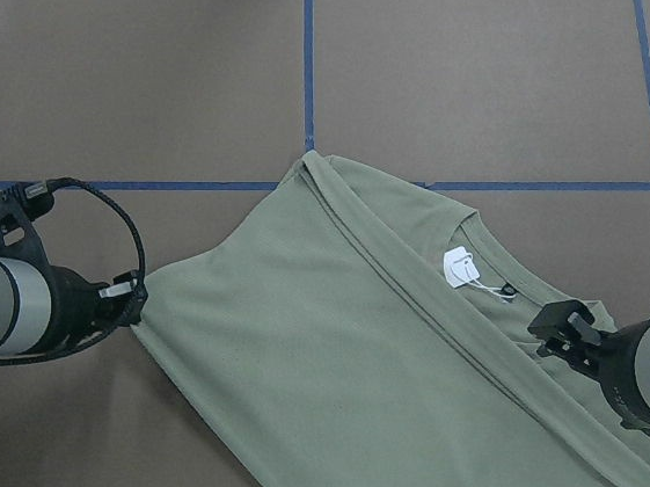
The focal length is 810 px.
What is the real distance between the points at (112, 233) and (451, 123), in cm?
40.0
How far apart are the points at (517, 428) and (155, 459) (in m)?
0.36
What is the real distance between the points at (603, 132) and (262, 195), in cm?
39.8
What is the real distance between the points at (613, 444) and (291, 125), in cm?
48.6
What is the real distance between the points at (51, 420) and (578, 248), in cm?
57.7
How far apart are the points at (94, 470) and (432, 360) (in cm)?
35.1
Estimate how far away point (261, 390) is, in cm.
80.0
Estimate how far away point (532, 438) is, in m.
0.80
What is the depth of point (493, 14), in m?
0.98
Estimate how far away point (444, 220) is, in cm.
88.0
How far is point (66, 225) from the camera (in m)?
0.88
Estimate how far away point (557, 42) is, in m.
0.97
